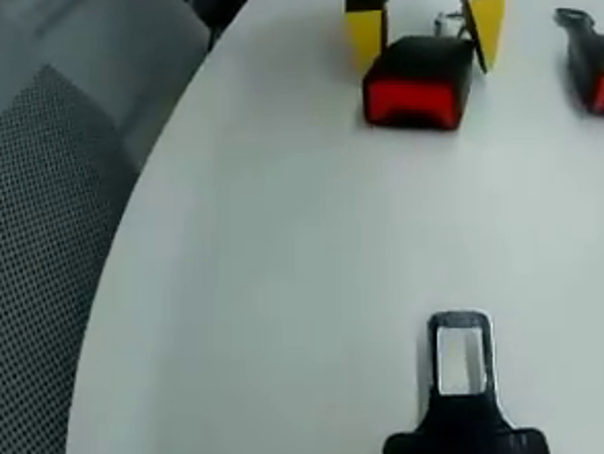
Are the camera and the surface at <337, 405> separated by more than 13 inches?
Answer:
No.
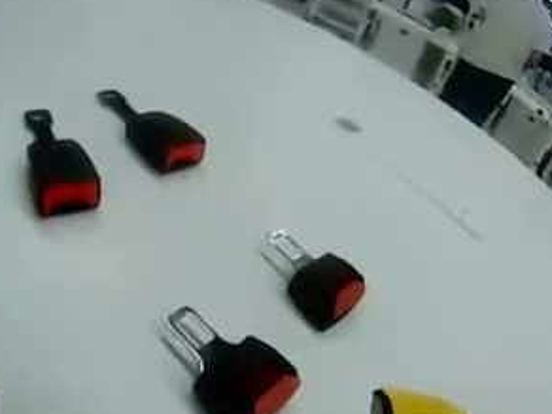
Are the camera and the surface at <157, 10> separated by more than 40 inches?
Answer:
No.
